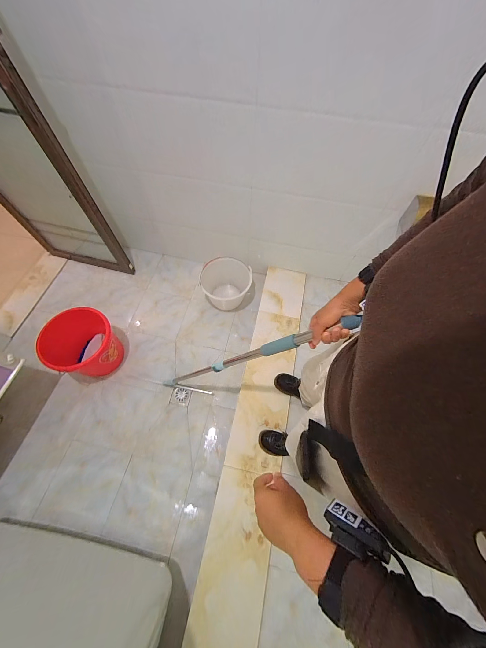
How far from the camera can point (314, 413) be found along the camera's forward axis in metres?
0.423

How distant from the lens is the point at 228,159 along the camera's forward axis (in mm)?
1013

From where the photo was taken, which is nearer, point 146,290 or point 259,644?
point 259,644

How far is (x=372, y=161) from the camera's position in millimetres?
878

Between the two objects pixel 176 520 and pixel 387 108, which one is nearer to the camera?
pixel 387 108

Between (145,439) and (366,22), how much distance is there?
165.7cm

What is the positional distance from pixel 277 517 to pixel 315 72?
3.829 feet

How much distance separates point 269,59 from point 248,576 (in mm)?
1819

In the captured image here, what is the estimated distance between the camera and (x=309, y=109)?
0.824 m

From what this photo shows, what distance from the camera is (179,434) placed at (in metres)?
1.150

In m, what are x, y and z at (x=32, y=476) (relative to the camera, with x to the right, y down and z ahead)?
(-0.936, 0.677, 1.047)

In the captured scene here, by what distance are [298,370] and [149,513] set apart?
90.3cm

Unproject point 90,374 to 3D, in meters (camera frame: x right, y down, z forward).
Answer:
(-0.825, 0.272, 1.274)

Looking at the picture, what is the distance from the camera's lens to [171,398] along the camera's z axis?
1.218m

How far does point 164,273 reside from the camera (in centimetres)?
160.3

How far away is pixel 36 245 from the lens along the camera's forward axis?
1.746 metres

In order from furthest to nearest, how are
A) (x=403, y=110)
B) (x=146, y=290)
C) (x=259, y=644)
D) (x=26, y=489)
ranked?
(x=146, y=290) > (x=26, y=489) > (x=259, y=644) > (x=403, y=110)

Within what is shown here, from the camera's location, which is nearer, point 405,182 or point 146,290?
point 405,182

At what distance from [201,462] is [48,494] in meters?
0.648

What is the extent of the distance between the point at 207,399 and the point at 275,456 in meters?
0.430

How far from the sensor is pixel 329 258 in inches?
53.70

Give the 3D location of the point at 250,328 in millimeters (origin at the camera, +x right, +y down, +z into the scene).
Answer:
(46, 24, 1396)

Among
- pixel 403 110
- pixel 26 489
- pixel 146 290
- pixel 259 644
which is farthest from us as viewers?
pixel 146 290
